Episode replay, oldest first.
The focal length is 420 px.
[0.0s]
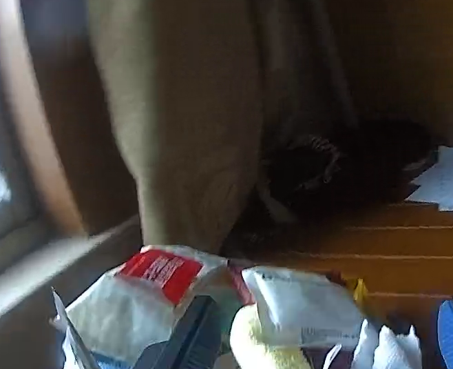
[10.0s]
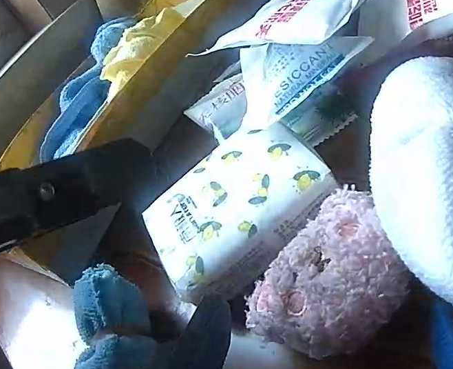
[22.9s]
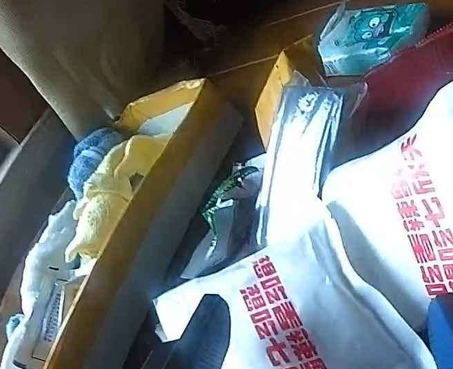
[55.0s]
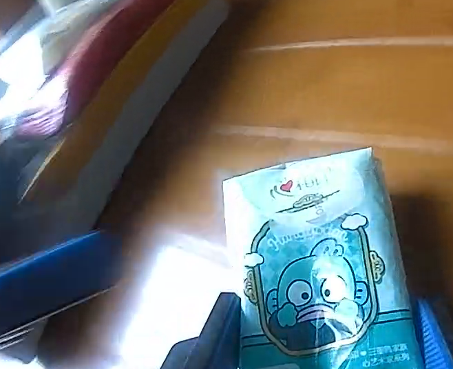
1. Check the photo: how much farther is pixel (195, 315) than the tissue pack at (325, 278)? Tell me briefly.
Estimated 6.0 cm.
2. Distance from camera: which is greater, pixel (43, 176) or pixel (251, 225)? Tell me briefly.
Probably pixel (43, 176).
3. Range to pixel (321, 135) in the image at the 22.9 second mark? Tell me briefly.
Roughly 15.1 cm.
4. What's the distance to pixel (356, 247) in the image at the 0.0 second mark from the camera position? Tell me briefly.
Estimated at 43.7 cm.
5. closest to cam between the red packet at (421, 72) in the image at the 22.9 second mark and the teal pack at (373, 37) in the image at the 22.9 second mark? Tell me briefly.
The red packet.
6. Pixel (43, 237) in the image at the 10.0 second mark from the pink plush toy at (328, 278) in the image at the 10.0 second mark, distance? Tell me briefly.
Somewhere around 17.6 cm.
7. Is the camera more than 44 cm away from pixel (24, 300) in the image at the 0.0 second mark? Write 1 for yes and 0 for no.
0
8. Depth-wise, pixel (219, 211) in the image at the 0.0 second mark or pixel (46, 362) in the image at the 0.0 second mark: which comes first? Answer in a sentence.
Pixel (46, 362) in the image at the 0.0 second mark is closer.
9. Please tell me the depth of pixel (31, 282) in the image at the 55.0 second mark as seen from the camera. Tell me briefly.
Approximately 12.2 cm.
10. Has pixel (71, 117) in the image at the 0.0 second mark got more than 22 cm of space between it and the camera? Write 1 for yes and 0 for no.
1
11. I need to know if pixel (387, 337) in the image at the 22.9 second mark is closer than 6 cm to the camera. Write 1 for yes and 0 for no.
0
